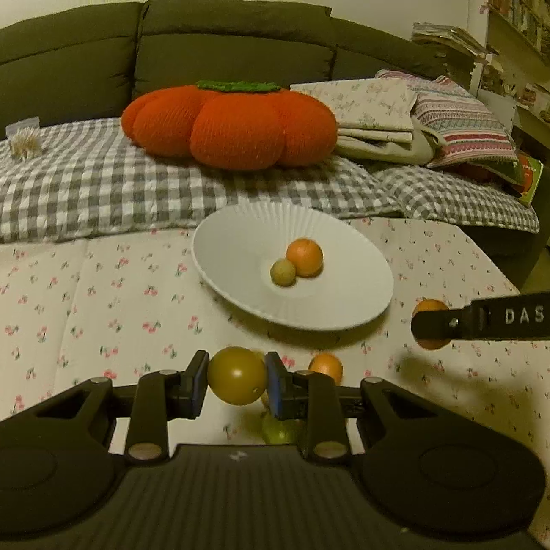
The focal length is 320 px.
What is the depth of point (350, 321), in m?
0.249
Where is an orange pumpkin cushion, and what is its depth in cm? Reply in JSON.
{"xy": [228, 130], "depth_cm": 36.2}
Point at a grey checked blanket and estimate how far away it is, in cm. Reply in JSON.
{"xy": [92, 184], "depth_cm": 37.4}
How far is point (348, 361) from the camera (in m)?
0.256
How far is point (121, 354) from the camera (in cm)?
25.0
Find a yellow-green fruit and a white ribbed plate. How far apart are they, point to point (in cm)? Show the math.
Yellow-green fruit: pixel (237, 375), depth: about 13.1 cm
White ribbed plate: pixel (237, 243), depth: about 34.1 cm
Gap across the image: about 8.3 cm
Depth gap = 34.1 - 13.1 = 21.0 cm
Total distance = sqrt(gap across the image^2 + depth gap^2) = sqrt(8.3^2 + 21.0^2) = 22.6 cm
